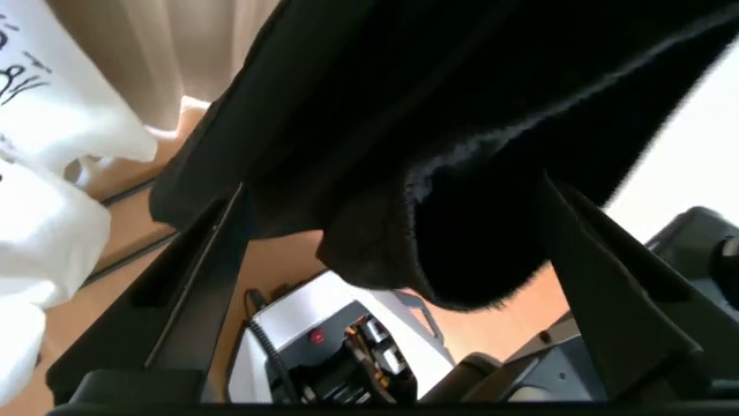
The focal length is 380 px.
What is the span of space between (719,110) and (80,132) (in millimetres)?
1484

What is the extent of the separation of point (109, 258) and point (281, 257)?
0.451 metres

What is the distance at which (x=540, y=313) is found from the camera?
1451 mm

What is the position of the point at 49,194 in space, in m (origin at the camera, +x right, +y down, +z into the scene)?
(-0.391, -0.018, 0.460)

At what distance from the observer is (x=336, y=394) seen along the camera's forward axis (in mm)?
926

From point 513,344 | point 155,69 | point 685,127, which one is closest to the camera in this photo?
point 155,69

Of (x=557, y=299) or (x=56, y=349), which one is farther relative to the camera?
(x=557, y=299)

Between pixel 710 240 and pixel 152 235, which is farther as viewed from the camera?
pixel 152 235

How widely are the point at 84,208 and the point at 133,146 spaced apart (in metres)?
0.143

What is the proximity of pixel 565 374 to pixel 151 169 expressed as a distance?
1103 mm

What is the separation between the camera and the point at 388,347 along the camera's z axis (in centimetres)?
100.1

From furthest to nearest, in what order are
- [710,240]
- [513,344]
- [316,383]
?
[513,344] > [316,383] > [710,240]

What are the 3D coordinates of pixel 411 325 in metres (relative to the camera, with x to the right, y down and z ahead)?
(0.120, 0.311, 1.018)

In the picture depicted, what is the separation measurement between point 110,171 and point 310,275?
0.628 m

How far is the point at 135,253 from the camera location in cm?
101.4

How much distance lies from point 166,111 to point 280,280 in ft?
1.827

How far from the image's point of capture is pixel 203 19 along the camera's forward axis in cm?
75.2

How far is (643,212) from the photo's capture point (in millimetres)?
1293

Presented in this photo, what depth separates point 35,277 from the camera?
37.0 centimetres

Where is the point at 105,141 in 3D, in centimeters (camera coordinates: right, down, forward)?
(-45.5, -11.9, 65.3)

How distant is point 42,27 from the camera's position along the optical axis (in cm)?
37.9

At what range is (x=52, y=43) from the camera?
1.313 feet

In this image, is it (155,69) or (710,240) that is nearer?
(710,240)
